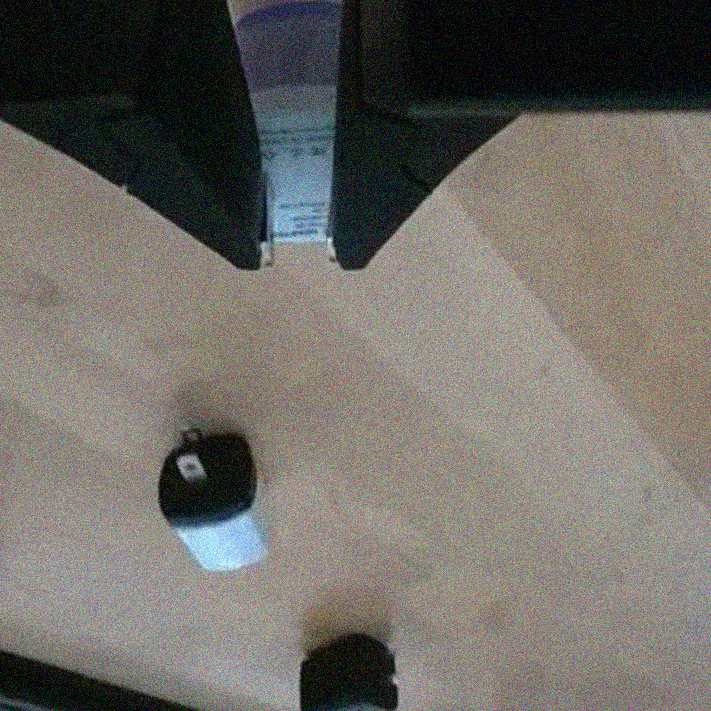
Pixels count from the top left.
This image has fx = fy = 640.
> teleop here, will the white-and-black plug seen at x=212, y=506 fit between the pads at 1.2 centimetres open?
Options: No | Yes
No
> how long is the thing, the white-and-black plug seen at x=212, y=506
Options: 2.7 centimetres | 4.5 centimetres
4.5 centimetres
